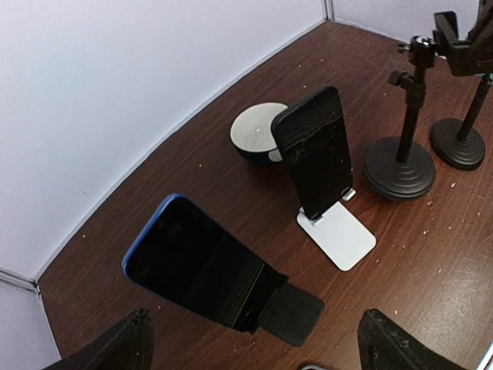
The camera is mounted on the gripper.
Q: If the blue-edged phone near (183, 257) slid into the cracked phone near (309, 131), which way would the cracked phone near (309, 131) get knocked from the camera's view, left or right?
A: Right.
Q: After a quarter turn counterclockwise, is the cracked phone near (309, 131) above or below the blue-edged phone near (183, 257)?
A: Above.
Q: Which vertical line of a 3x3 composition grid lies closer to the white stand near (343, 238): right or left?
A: Right.
